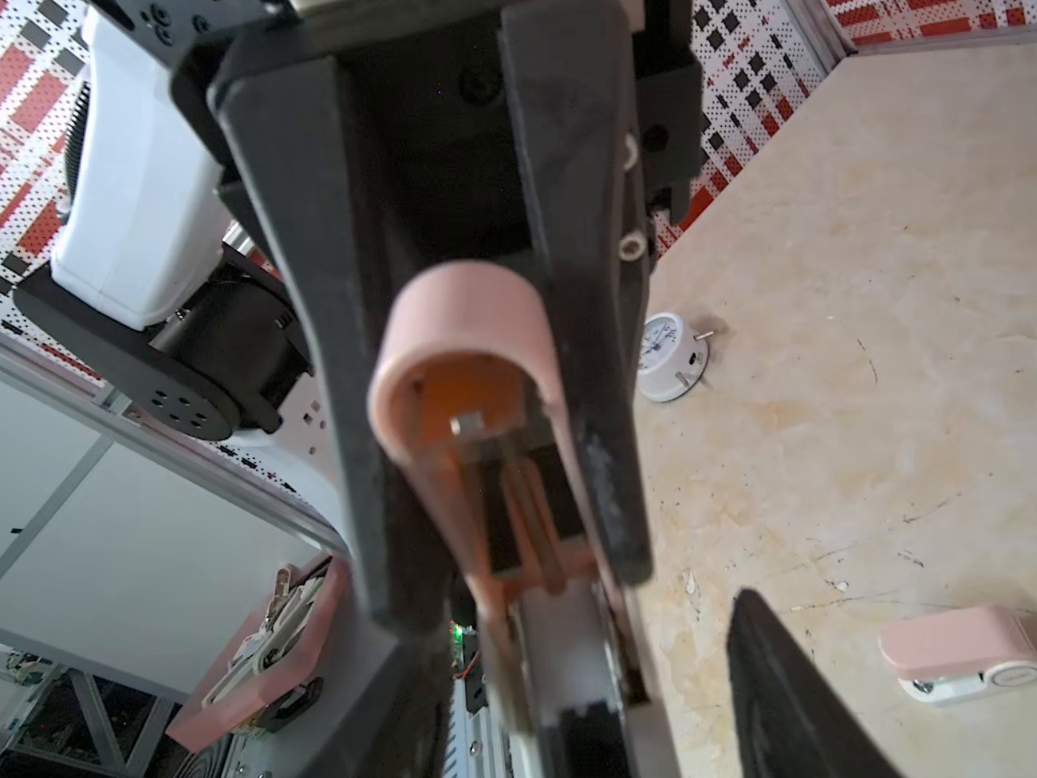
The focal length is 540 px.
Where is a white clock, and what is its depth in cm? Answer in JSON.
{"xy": [673, 349], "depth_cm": 54.8}
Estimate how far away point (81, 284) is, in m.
0.28
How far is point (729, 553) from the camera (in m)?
0.42
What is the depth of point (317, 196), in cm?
7.9
